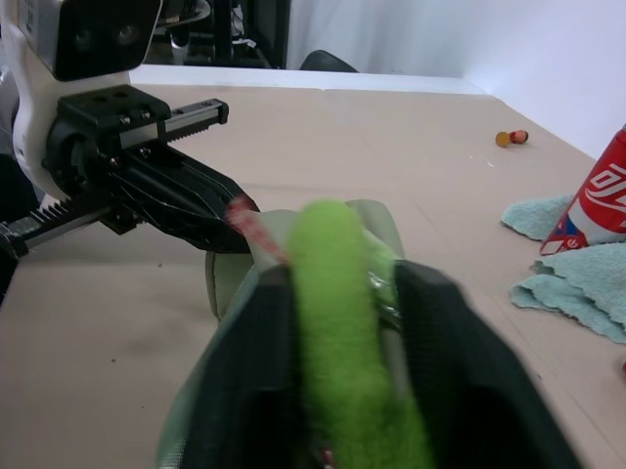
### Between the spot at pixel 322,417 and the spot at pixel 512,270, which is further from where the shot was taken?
the spot at pixel 512,270

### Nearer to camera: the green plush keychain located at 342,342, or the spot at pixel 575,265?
the green plush keychain located at 342,342

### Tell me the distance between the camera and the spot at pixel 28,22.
141 mm

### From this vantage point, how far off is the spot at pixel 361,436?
68 mm

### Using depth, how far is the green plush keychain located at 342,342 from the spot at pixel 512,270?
356 mm

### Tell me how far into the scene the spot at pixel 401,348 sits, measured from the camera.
79 mm

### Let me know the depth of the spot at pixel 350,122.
610 mm

